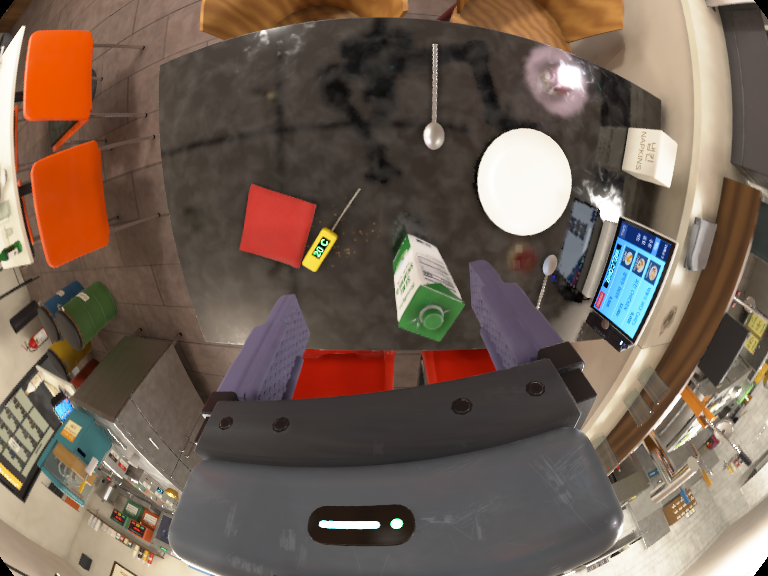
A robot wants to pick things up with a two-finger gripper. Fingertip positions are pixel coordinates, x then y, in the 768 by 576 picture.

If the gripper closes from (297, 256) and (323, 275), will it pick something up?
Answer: No

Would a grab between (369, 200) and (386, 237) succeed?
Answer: No

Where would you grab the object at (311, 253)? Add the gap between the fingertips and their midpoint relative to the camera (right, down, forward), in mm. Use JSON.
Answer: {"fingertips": [[321, 222], [344, 236]], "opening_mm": 52, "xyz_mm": [-98, -113, 530]}

